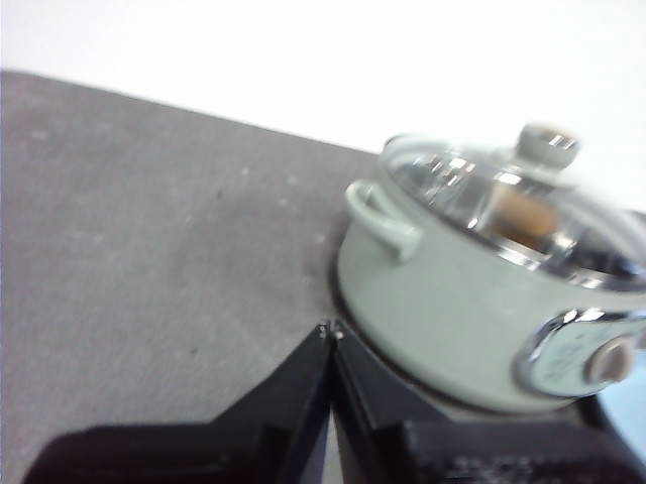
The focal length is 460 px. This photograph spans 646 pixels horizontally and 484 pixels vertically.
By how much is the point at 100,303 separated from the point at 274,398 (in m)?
0.301

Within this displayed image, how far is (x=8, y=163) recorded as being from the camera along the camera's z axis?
0.469 m

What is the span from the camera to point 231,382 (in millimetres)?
314

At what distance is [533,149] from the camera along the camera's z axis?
355 mm

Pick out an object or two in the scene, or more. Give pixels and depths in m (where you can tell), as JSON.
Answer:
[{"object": "steamer", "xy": [454, 313], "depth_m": 0.311}, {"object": "corn", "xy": [520, 215]}, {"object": "dark table", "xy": [151, 252], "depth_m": 0.410}]

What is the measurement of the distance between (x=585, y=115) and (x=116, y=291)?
865 millimetres

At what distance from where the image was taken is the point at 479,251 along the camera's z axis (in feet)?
0.953

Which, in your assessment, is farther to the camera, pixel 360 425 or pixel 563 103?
pixel 563 103

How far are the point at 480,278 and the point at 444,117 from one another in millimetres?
606

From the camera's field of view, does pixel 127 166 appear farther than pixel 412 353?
Yes

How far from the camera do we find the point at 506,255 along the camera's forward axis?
0.285 metres

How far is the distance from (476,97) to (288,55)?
341mm

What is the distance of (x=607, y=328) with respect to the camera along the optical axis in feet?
0.967

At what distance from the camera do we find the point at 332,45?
74.7 centimetres

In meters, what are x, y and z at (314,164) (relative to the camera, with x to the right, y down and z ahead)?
(-0.024, -0.118, 0.697)

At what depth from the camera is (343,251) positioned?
40.8 centimetres

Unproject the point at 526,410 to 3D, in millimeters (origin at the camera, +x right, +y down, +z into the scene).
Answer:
(144, 124, 339)

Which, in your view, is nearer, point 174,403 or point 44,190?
point 174,403
